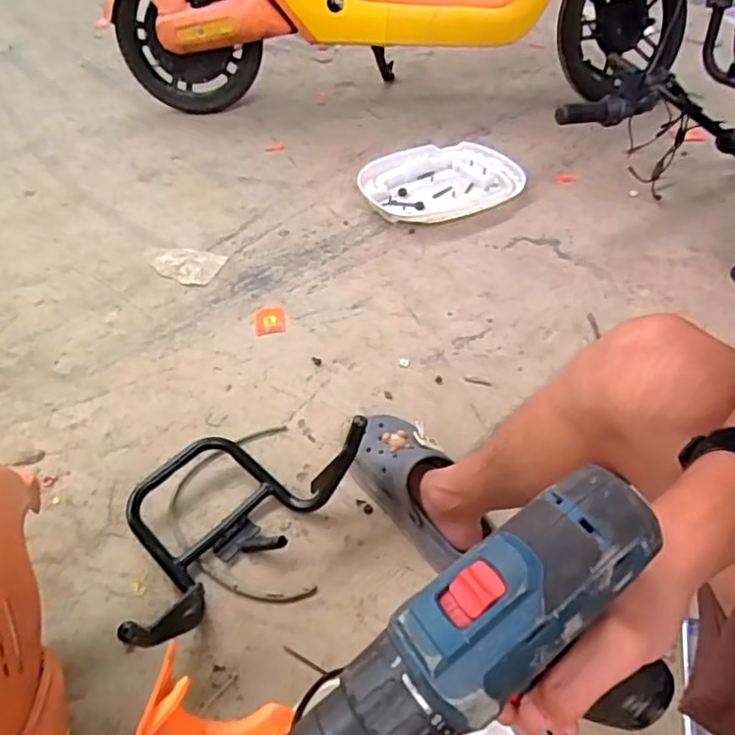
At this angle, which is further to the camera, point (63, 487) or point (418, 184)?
point (418, 184)

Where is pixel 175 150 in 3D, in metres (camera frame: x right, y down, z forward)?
(-0.476, -0.537, 1.508)

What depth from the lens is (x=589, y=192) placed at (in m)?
1.333

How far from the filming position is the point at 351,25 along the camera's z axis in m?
1.466

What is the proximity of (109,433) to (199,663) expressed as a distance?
0.379 m

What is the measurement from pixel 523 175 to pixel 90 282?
3.046ft

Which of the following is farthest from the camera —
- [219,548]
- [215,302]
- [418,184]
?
[418,184]

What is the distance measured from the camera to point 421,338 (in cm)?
102.5

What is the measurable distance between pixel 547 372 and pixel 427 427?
21.6cm

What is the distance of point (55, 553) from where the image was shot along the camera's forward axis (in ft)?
2.541

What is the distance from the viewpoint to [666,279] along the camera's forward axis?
1120 millimetres

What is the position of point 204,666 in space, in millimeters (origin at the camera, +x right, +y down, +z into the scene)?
(-180, 332, 675)

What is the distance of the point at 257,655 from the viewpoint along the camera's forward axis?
67.9 centimetres

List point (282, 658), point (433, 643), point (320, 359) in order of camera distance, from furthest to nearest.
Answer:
1. point (320, 359)
2. point (282, 658)
3. point (433, 643)

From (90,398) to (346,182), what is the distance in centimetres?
75.9

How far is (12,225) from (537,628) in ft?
4.669

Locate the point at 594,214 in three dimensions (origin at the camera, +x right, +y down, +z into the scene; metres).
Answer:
(0.474, -0.318, 1.267)

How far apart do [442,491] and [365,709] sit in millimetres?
484

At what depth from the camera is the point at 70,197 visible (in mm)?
1400

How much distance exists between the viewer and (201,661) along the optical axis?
0.678 meters

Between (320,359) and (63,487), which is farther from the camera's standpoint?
(320,359)

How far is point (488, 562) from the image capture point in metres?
0.235
